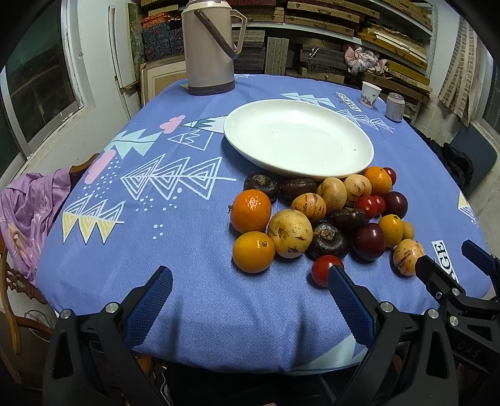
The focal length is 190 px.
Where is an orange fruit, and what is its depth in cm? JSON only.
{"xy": [254, 251], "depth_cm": 15.8}
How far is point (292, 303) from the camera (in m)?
0.156
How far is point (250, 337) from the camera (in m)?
0.137
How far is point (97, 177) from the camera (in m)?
0.259
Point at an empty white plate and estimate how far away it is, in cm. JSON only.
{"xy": [298, 137], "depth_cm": 31.6}
